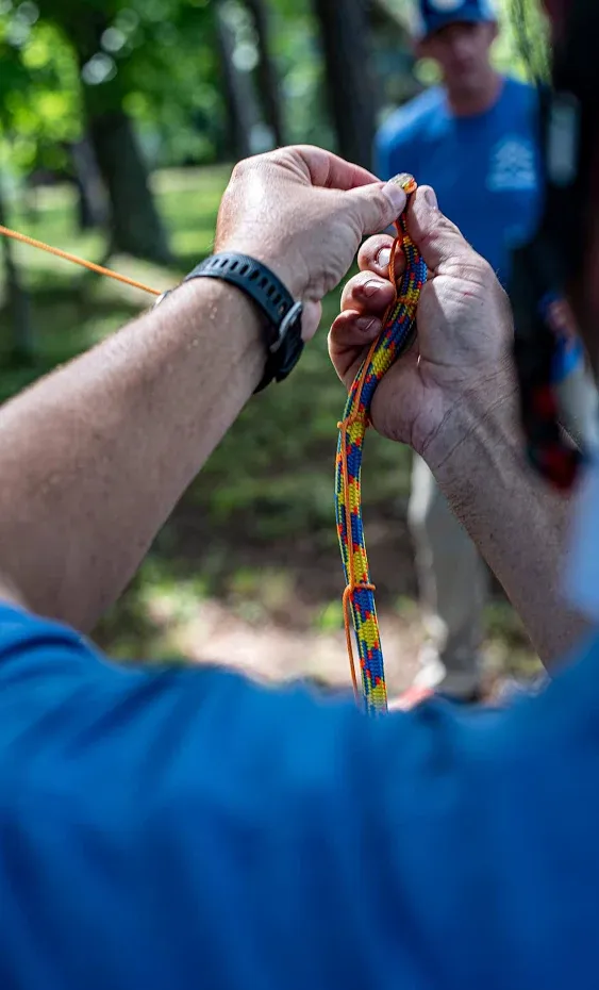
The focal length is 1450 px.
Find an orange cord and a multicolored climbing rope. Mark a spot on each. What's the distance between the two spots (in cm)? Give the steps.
Orange cord: at (346, 477), depth ≈ 71.2 cm
Multicolored climbing rope: at (352, 467), depth ≈ 71.5 cm
Gap in the image plane ≈ 0.6 cm
Depth gap = 71.5 - 71.2 = 0.3 cm
Total distance = √(gap in the image plane² + depth gap²) = √(0.6² + 0.3²) = 0.7 cm
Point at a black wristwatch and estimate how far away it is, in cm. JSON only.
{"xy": [268, 306], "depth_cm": 62.4}
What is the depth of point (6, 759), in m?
0.47
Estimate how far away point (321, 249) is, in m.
0.67
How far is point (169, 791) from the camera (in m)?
0.46
